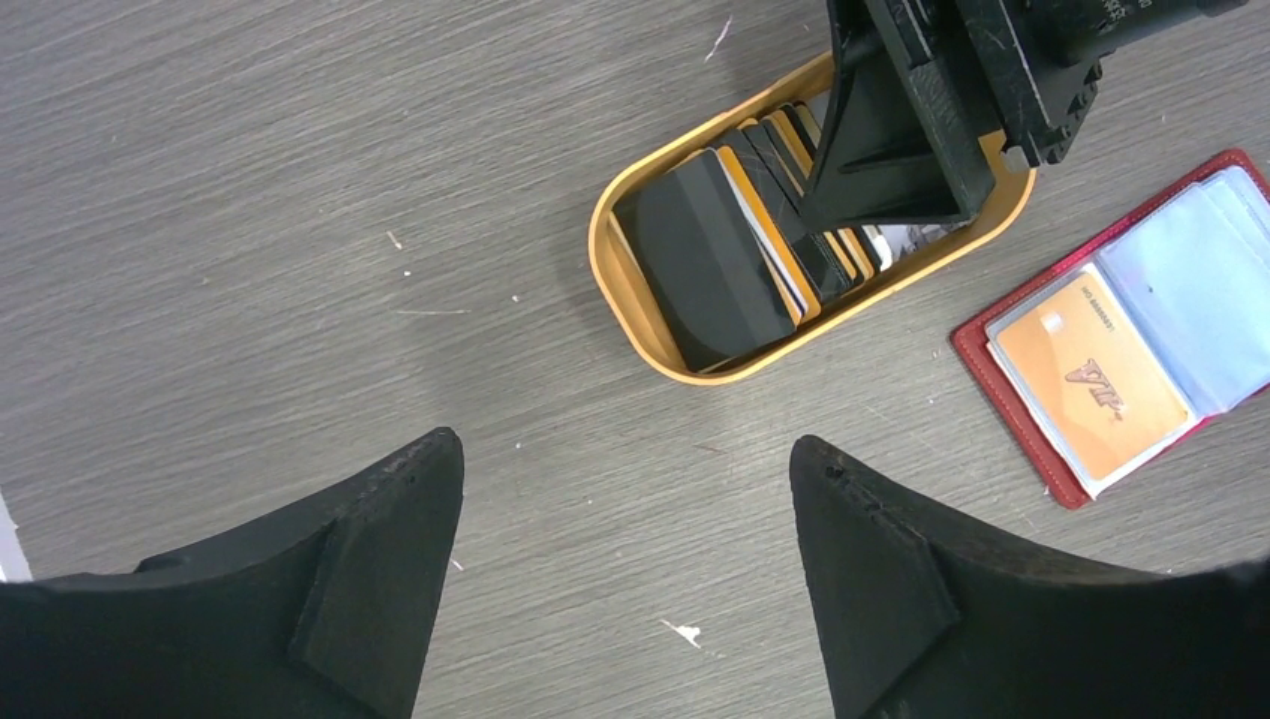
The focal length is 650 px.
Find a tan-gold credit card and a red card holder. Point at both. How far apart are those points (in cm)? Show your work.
Tan-gold credit card: pixel (1070, 348), depth ≈ 30.2 cm
Red card holder: pixel (972, 333), depth ≈ 30.9 cm
Gap across the image ≈ 4.3 cm
Depth gap = 30.9 − 30.2 = 0.7 cm
Total distance = √(gap across the image² + depth gap²) = √(4.3² + 0.7²) = 4.4 cm
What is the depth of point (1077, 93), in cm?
19.2
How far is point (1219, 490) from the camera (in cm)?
31.0
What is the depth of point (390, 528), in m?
0.103
